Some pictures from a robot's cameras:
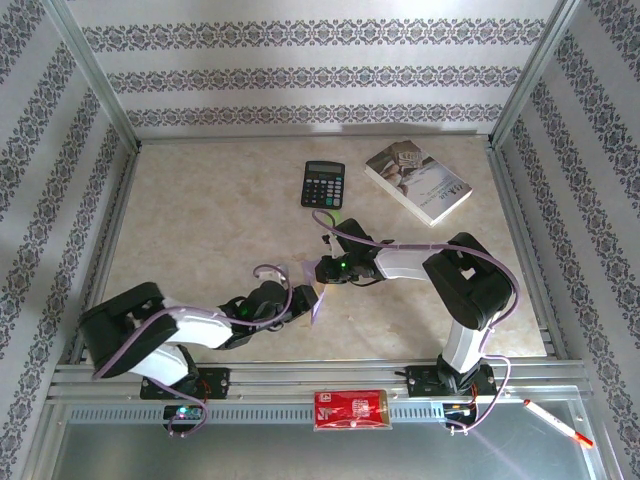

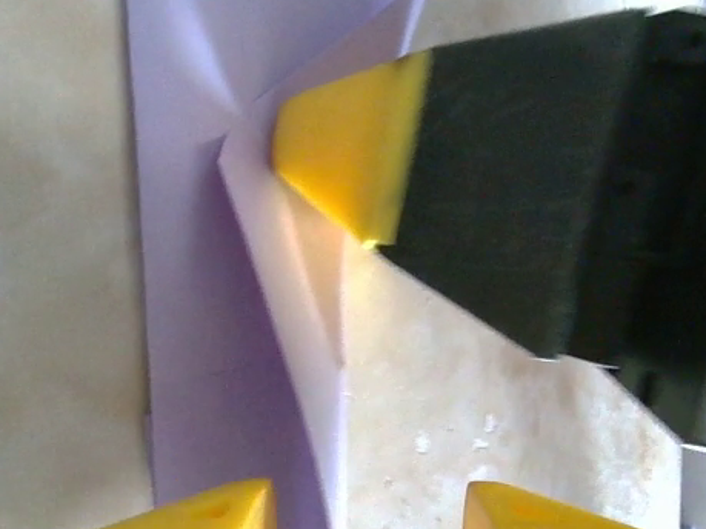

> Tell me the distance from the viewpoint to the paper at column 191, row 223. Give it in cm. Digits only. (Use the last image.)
11.5
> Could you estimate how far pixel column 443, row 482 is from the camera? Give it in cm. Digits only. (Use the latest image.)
18.9
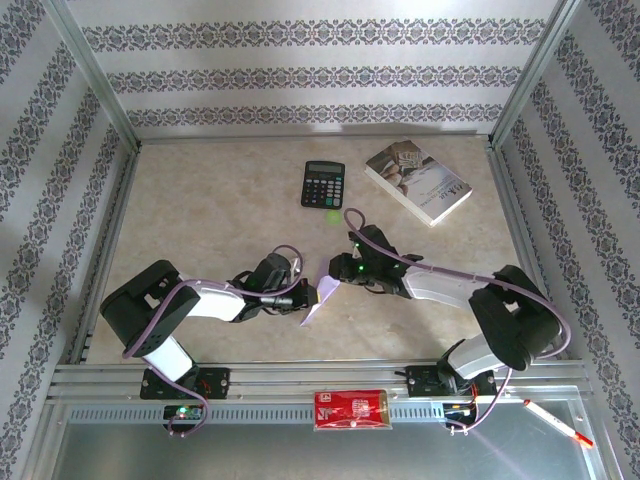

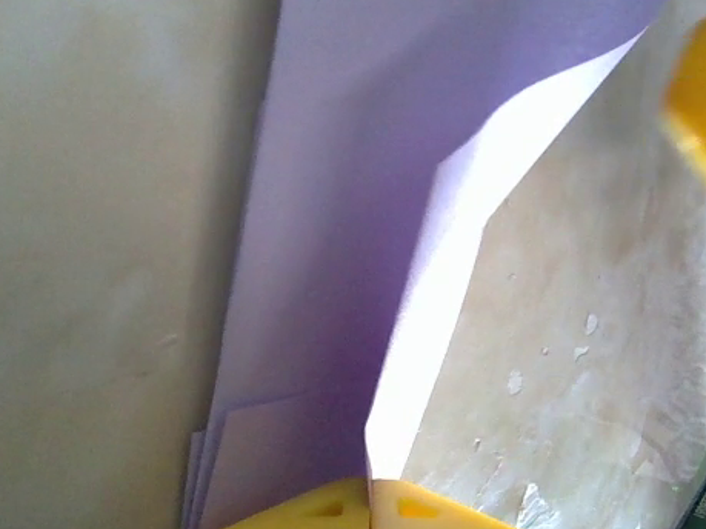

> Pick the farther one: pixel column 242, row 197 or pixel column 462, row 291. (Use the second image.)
pixel column 242, row 197
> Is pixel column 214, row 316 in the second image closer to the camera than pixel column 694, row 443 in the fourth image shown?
Yes.
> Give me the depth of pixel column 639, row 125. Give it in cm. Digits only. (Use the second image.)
10.6
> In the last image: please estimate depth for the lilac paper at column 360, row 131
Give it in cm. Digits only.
9.5
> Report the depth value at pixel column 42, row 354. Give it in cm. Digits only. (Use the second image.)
9.2
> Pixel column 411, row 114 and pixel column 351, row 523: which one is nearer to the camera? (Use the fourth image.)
pixel column 351, row 523
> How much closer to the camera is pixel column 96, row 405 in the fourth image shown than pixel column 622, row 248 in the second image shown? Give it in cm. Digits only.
3.5
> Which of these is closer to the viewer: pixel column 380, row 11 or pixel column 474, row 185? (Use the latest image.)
pixel column 380, row 11
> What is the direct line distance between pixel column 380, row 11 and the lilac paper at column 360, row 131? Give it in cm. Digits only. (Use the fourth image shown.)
1.9
